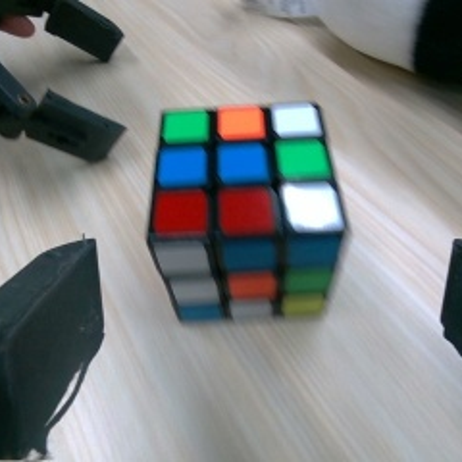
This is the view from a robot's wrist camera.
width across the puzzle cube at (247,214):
5 cm
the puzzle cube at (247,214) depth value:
12 cm
